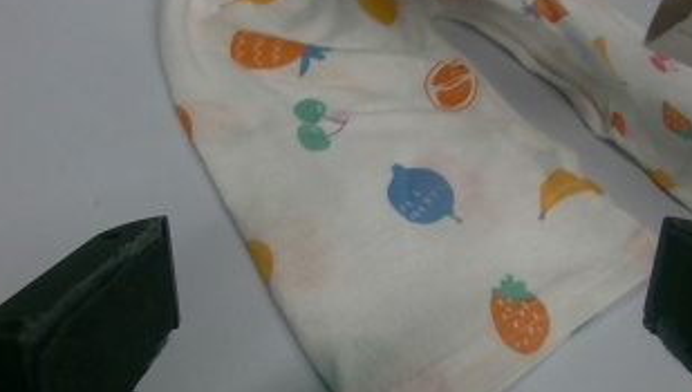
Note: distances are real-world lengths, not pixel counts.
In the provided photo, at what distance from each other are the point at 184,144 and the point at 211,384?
89 mm

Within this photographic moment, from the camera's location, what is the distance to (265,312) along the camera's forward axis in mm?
154

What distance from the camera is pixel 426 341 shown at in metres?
0.159

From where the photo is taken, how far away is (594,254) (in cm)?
19.9

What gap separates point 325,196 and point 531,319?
0.088 meters

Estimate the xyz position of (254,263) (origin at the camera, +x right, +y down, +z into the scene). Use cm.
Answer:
(-3.0, 2.2, 16.3)

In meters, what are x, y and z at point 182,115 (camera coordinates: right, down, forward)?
(-0.063, -0.031, 0.191)

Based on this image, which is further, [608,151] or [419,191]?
[608,151]

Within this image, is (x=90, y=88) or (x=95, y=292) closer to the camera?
(x=95, y=292)

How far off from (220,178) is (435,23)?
6.47 inches

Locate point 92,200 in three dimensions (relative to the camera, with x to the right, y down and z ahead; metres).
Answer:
(-0.083, 0.002, 0.163)

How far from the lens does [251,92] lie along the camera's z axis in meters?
0.207

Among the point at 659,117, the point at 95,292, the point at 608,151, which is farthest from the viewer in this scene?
the point at 659,117

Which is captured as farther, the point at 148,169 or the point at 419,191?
the point at 419,191

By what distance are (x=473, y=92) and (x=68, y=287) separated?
0.691 feet

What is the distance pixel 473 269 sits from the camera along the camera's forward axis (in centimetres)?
18.1

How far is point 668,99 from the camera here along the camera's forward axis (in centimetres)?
29.1

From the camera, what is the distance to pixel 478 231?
191 mm

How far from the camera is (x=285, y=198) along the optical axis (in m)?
0.180

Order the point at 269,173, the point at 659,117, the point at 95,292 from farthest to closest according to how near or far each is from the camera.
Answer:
the point at 659,117
the point at 269,173
the point at 95,292

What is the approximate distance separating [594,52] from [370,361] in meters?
0.251

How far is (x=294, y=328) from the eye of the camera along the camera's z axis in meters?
0.152

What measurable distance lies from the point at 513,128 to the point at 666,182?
8.6cm
